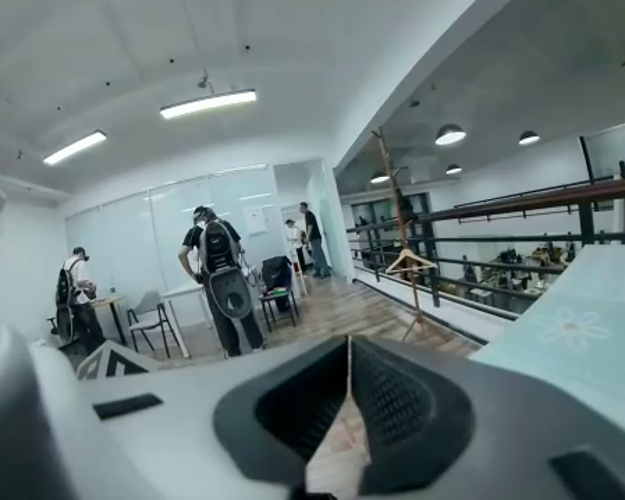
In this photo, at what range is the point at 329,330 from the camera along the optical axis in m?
2.140

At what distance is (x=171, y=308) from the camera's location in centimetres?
217.7

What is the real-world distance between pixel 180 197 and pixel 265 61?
2426 millimetres

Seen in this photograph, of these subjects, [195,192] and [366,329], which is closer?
[366,329]

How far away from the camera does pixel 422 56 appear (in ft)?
3.308

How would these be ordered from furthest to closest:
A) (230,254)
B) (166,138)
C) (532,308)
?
(166,138), (230,254), (532,308)

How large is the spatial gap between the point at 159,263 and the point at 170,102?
2494 mm

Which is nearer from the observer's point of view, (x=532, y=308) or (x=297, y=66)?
(x=532, y=308)

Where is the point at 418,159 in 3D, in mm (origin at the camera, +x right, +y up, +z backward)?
(2723, 2369, -4714)

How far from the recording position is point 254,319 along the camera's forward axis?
2.097 m

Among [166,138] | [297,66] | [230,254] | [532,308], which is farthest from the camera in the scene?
[166,138]

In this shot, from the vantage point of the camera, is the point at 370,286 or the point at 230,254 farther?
the point at 370,286

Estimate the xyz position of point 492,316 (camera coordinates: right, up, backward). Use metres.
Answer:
(1.363, -0.560, -1.246)

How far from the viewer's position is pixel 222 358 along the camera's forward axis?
203.1cm

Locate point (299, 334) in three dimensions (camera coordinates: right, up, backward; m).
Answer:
(-0.149, -0.913, -2.216)

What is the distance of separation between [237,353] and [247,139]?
123.61 inches

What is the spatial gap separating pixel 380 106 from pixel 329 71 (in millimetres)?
1690

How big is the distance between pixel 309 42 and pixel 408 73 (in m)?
1.811

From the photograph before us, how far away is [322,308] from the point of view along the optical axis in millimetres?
2857

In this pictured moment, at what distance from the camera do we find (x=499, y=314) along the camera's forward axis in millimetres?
1081

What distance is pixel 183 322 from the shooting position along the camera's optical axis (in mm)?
3140

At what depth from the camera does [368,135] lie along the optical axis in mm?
2357

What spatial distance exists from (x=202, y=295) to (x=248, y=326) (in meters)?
1.434
